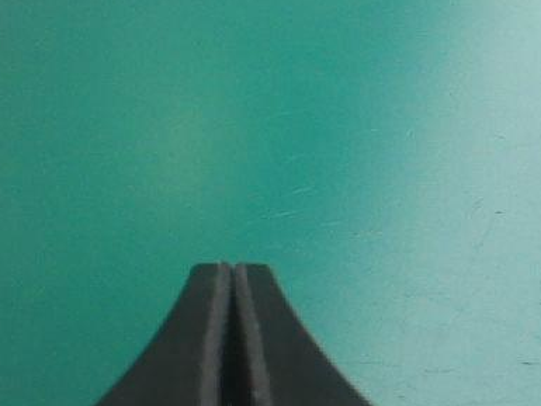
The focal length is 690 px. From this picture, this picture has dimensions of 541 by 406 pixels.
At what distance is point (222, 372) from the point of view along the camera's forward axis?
94mm

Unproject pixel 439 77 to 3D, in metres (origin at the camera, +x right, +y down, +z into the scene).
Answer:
(0.114, -0.085, 0.473)

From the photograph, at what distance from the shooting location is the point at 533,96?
45.4 centimetres

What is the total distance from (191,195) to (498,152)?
19.3 cm

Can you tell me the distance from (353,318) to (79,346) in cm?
15.9

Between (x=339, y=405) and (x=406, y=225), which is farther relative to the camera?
(x=406, y=225)

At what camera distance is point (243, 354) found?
0.316 feet

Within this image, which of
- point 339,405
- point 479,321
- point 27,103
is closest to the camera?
point 339,405

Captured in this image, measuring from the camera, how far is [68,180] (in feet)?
1.56

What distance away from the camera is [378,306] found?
398 millimetres

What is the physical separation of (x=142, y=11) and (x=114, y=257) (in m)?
0.22

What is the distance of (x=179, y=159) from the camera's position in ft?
1.54

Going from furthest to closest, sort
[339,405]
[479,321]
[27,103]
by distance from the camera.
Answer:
[27,103] → [479,321] → [339,405]

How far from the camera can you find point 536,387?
0.36 m

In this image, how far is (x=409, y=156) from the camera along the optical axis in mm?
445

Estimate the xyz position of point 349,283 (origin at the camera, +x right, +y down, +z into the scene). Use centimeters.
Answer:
(4.4, 4.5, 40.6)

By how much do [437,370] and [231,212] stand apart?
0.494 ft

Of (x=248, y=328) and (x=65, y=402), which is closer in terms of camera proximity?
(x=248, y=328)

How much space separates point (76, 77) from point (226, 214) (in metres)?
0.18

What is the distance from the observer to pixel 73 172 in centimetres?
47.8

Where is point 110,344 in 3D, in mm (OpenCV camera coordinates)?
(-93, 82, 408)
